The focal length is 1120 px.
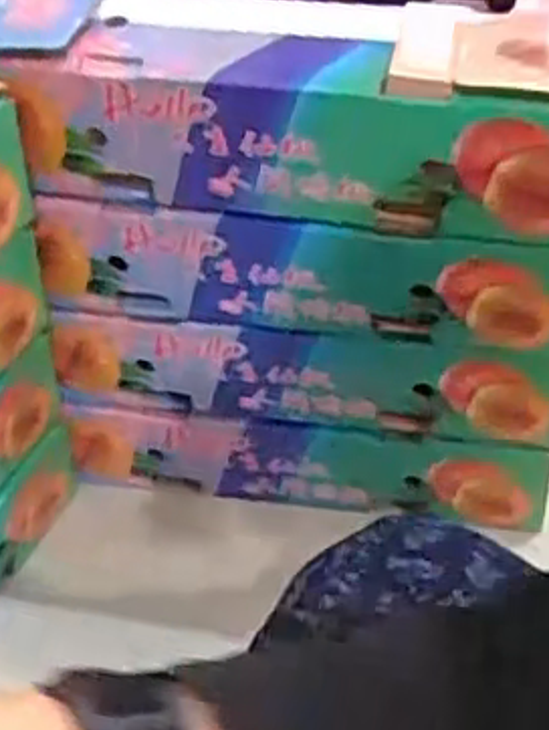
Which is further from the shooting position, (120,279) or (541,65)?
(120,279)

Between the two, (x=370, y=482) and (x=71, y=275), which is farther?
(x=370, y=482)

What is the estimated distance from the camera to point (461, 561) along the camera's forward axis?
53.7 centimetres

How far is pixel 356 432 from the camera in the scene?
0.818 metres

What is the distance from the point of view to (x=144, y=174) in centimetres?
68.9

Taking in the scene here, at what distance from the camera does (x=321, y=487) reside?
860mm

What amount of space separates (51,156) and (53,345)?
168 millimetres

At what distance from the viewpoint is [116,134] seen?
671mm

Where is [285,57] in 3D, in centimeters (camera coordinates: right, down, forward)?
(0.6, -17.1, 63.3)

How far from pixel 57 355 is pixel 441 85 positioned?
35.6cm

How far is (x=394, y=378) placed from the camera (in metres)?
0.775

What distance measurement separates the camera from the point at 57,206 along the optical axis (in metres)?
0.717

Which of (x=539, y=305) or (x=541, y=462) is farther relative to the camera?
(x=541, y=462)

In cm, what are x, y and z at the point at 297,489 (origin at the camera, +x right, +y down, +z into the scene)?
(1.8, 9.7, 87.3)

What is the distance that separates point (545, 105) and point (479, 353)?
0.197 meters

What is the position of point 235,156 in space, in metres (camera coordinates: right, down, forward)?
(-0.023, -0.122, 0.661)

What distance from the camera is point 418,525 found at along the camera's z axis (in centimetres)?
55.4

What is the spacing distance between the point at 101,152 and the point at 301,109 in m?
0.133

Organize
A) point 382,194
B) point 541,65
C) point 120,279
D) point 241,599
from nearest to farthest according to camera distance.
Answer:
point 541,65, point 382,194, point 120,279, point 241,599

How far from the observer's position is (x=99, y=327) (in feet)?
2.602

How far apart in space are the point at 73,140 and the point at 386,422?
295 millimetres

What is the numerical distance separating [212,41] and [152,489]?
0.367m

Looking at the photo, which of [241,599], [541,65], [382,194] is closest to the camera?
[541,65]
